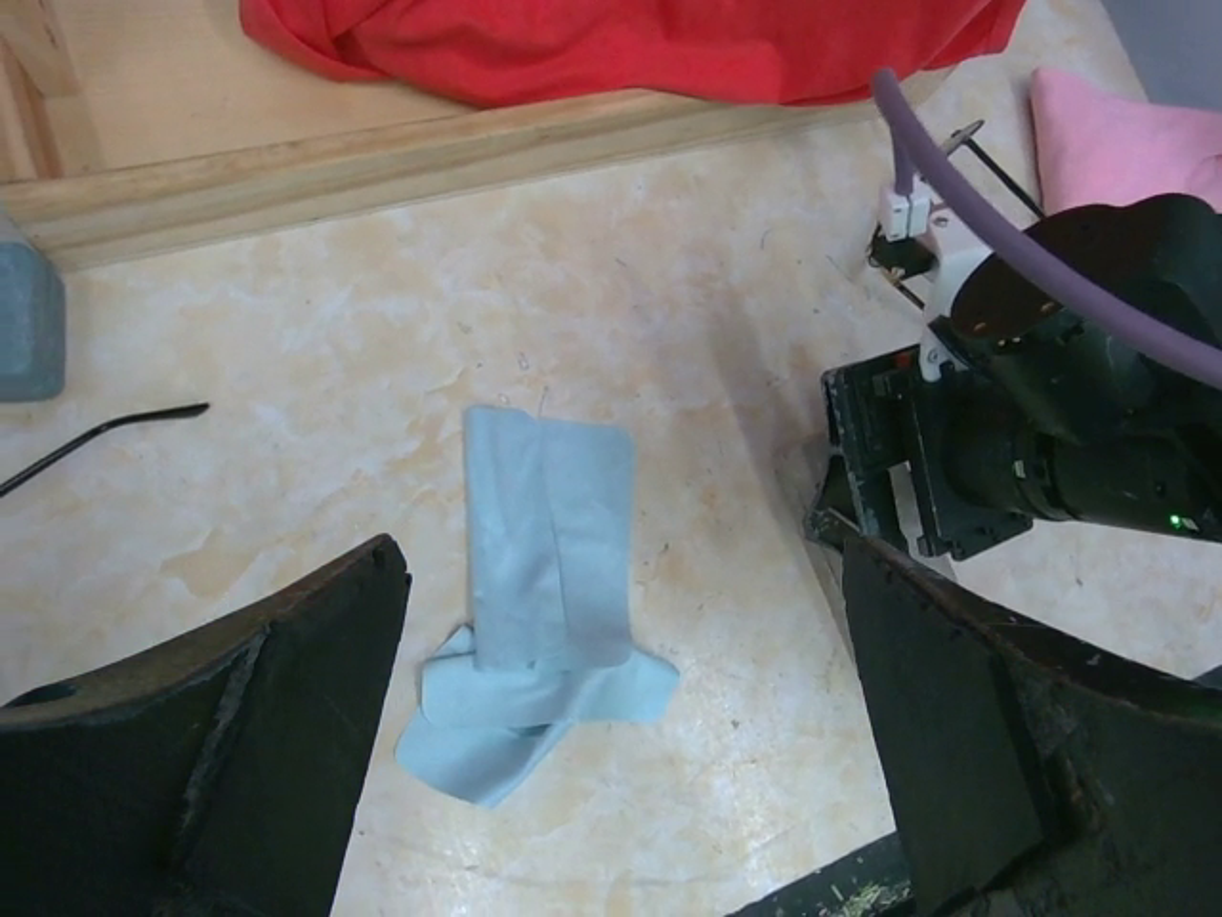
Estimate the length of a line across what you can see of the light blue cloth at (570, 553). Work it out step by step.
True span ≈ 18.6 cm
Edge pixels: (524, 778), (597, 426)
Span in the image = √((597 - 524)² + (778 - 426)²) = 359 px
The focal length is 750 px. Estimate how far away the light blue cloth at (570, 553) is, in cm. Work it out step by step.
Depth = focal length × true span / span in the image = 750 × 18.6 / 359 = 38.9 cm
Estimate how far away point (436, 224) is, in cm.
42.8
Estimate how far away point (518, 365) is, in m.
0.42
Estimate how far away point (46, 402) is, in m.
0.35
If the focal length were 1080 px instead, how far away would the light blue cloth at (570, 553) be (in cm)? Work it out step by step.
Depth = focal length × true span / span in the image = 1080 × 18.6 / 359 = 56.0 cm
